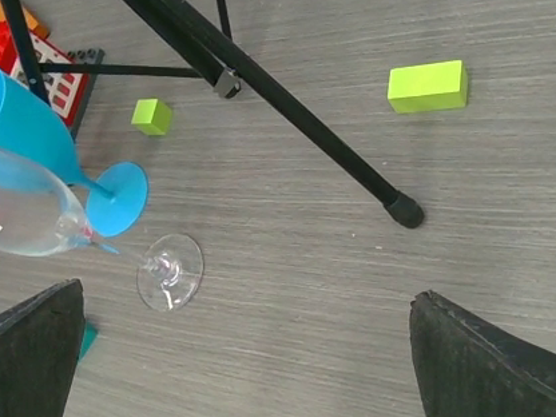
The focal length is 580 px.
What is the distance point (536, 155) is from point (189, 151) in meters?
0.286

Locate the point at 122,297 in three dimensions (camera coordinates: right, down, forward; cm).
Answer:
(-13.7, 7.8, 49.8)

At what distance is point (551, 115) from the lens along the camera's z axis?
387mm

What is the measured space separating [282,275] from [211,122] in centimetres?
16.8

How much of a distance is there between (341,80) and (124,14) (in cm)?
29.8

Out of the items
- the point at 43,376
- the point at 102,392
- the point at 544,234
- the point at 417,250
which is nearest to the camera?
the point at 43,376

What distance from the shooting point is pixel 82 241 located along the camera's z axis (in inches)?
14.99

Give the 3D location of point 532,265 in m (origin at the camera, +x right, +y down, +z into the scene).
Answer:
(0.156, 0.035, 0.359)

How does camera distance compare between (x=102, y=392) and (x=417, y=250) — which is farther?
(x=102, y=392)

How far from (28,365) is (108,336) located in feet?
1.306

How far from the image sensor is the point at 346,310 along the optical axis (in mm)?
402

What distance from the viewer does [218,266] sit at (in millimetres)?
464

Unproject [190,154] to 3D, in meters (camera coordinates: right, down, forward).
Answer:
(-0.080, -0.048, 0.521)

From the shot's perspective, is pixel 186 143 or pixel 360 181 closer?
pixel 360 181

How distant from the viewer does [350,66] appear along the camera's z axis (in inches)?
18.69

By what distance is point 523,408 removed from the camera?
0.087 metres

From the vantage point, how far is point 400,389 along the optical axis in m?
0.367

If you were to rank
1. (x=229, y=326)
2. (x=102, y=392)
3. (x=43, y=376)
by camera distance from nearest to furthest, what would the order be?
(x=43, y=376), (x=229, y=326), (x=102, y=392)

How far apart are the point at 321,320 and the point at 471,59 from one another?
0.712 feet

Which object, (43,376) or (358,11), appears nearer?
(43,376)

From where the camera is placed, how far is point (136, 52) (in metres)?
0.607

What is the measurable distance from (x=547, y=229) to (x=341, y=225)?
0.448 ft

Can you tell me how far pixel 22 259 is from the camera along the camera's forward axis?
0.576m
